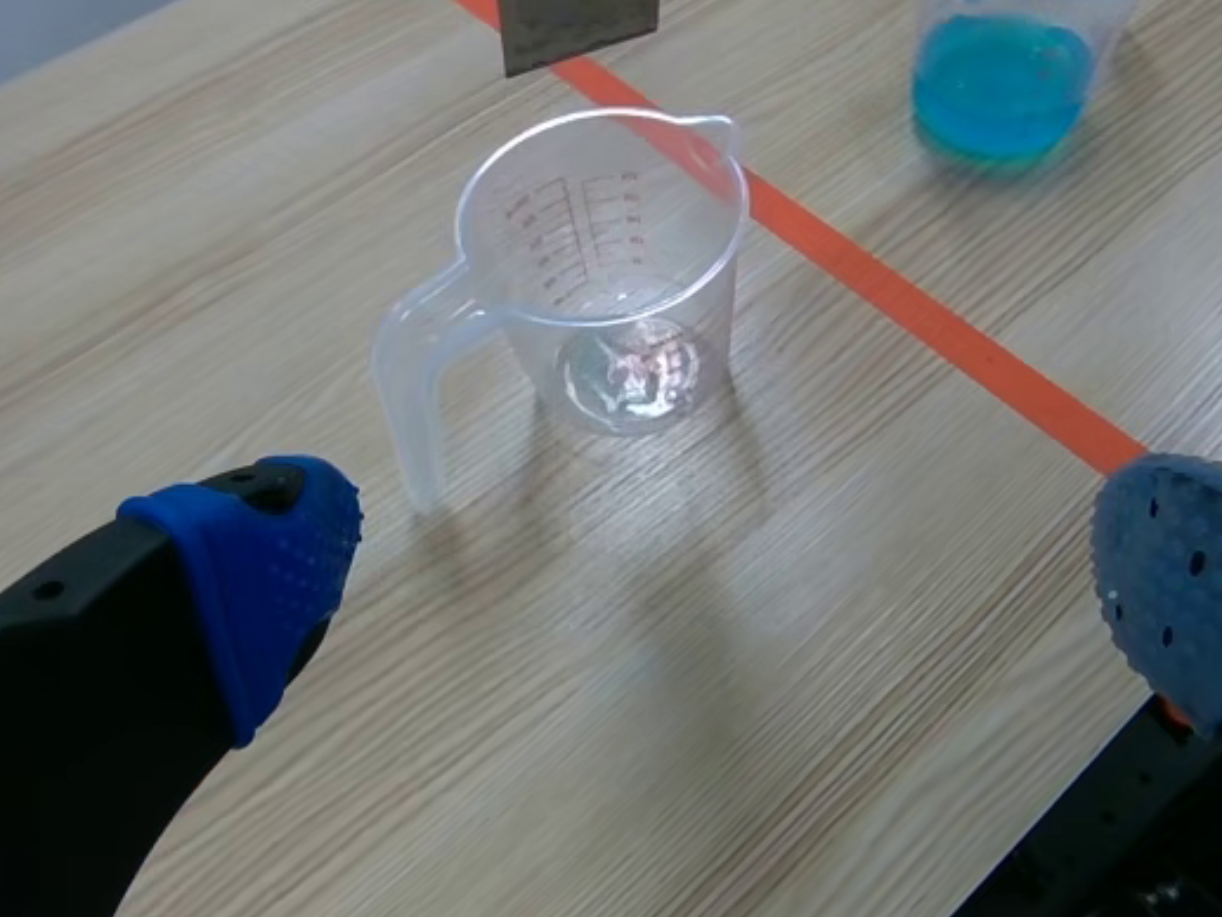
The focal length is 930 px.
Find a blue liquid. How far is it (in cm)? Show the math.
Position in the image: (1001, 83)
Opposite edges: (913, 88), (1088, 88)
Span in the image = 1088 − 913 = 175 px
Actual span ≈ 7.1 cm
Depth = focal length × actual span ÷ span in the image = 930 × 7.1 ÷ 175 = 37.7 cm
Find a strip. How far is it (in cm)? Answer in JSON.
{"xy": [1015, 381], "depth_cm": 34.9}
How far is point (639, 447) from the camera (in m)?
0.35
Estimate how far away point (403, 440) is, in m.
0.31
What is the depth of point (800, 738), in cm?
28.9
